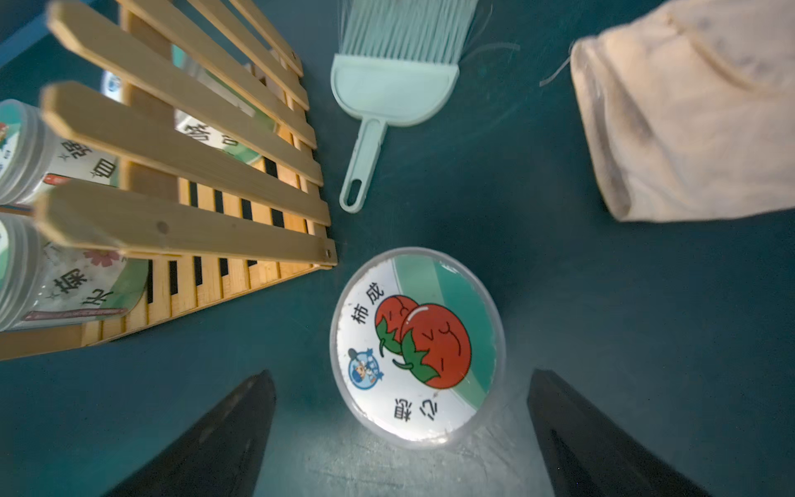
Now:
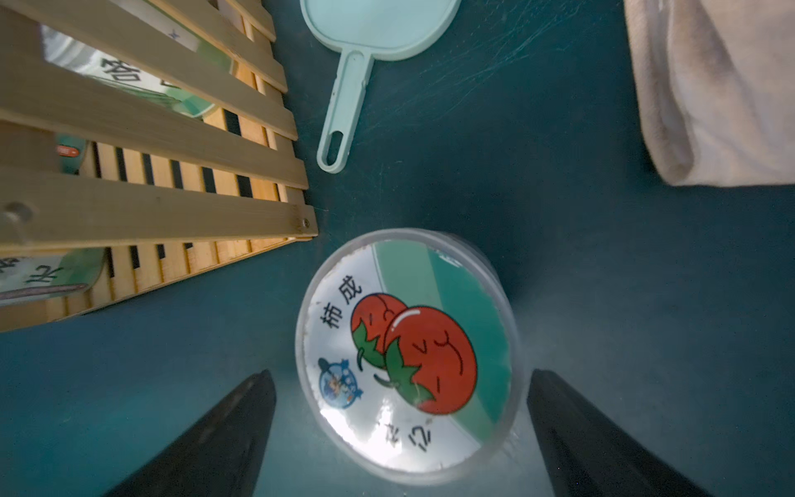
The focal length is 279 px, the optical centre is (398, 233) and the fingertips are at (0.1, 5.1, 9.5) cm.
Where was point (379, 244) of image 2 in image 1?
[397, 258]
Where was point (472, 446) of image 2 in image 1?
[469, 412]
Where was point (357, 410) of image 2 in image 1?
[379, 389]
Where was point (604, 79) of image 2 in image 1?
[565, 142]
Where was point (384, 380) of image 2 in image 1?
[400, 363]
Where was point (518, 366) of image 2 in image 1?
[501, 347]
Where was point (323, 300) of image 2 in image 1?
[353, 302]
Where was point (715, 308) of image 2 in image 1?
[666, 321]
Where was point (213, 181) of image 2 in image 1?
[251, 212]
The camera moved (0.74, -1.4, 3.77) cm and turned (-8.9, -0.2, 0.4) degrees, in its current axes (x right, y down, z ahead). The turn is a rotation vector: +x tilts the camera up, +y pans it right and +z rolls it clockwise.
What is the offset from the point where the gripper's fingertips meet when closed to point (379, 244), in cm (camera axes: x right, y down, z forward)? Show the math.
In image 1: (397, 258)
Lens distortion: small, but non-square pixels can throw off triangulation
Estimated depth ≈ 10.2 cm
Right of the camera = (x - centre x) * depth / focal length = (379 - 398) * 10.2 / 279 = -0.7 cm
Down from the camera = (y - centre y) * depth / focal length = (244 - 233) * 10.2 / 279 = 0.4 cm
From the fingertips = (right, down, depth) - fingertips = (-0.7, 0.4, 10.2) - (0.1, 5.1, 9.5) = (-0.8, -4.7, 0.7) cm
Between the fingers? no
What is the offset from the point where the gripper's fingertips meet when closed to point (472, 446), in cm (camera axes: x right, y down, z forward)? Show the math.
In image 1: (469, 412)
Lens distortion: small
Corrected for the turn = (469, 412) rotated by (8.9, 0.2, -0.4) degrees = (465, 356)
Parallax in y = 356 - 446 = -90 px
Pixels from centre = 356 - 233 = 123 px
Depth = (focal length * move down - pixels from centre * move ahead) / parallax = (279 * (-1.4) - 123 * 3.77) / (-90) = (-390.6 - 463.71) / (-90) = -854.31 / (-90) = 9.5 cm
Right of the camera ≈ 2.5 cm
Down from the camera ≈ 6.8 cm
From the fingertips = (right, down, depth) - fingertips = (2.5, 6.8, 9.5) - (0.1, 5.1, 9.5) = (2.4, 1.7, 0.0) cm
Between the fingers? maybe
